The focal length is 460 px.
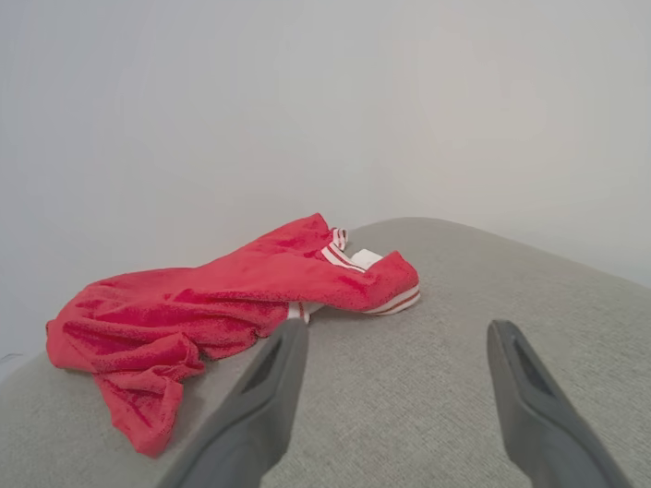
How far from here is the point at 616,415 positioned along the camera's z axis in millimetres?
239

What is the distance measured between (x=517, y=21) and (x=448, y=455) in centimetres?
47.9

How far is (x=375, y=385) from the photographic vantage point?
29.1 centimetres

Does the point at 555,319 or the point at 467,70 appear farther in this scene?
the point at 467,70

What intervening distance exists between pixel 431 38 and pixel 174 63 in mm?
404

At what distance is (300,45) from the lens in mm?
783

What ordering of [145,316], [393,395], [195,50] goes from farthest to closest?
[195,50] > [145,316] > [393,395]

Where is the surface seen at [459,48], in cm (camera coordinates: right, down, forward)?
(17.5, -25.7, 58.3)

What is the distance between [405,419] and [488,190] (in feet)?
1.417

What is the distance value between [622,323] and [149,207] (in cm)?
78.0

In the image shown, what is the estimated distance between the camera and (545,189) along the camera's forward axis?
53.5 centimetres

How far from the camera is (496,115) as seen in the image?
56.7 centimetres

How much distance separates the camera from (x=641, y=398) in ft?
0.813

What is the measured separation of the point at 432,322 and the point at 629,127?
30.5cm

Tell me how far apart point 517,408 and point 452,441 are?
0.606 feet

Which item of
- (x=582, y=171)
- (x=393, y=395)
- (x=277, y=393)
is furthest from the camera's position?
(x=582, y=171)

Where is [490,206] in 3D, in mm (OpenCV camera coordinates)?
(231, -53, 618)

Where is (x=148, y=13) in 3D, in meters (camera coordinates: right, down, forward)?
(-0.256, -0.337, 0.705)

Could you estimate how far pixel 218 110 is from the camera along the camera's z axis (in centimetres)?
79.1

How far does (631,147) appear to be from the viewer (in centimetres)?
43.5

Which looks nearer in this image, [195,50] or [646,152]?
[646,152]

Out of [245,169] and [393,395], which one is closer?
[393,395]

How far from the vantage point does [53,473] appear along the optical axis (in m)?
0.293
